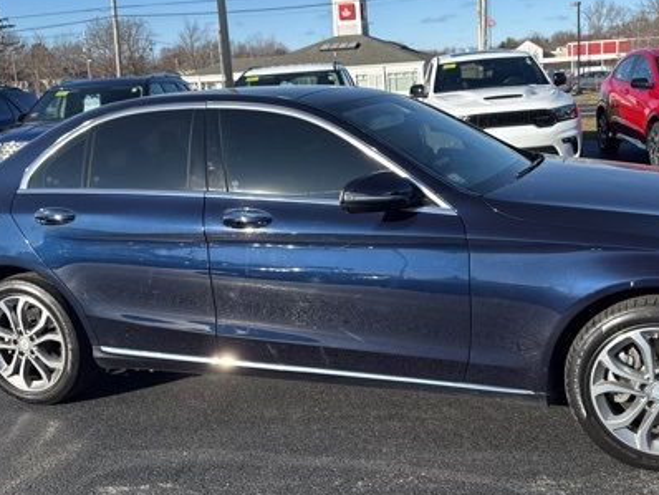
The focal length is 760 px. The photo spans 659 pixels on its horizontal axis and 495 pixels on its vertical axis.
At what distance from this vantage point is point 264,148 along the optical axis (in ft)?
12.2

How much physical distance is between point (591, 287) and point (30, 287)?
2.88 m

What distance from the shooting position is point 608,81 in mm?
11507

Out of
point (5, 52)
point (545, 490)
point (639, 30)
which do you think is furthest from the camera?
point (5, 52)

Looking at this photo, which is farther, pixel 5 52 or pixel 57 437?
pixel 5 52

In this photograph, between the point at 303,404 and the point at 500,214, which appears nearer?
the point at 500,214

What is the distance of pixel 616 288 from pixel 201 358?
2.01 m

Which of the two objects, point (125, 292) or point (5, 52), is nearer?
point (125, 292)

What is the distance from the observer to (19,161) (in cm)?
431

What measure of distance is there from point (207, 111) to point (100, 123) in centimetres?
66

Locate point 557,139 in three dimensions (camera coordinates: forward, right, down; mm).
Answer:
(8602, 2650, -1252)

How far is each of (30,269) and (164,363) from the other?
2.93 feet

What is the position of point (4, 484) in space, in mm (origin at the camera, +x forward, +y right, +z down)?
(3501, -1418, 1034)

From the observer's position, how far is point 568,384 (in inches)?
123

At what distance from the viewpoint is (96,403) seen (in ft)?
14.0

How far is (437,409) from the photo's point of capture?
3.82 metres

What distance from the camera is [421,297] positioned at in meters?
3.27

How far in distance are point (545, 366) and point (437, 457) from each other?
0.64 metres

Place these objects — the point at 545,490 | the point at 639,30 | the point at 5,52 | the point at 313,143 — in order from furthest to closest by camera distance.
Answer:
the point at 5,52
the point at 639,30
the point at 313,143
the point at 545,490

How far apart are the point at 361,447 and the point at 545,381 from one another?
2.97 ft

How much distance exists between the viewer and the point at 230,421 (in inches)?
154

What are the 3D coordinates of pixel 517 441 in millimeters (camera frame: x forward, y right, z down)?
(3430, 856, 880)

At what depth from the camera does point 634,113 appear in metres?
10.0
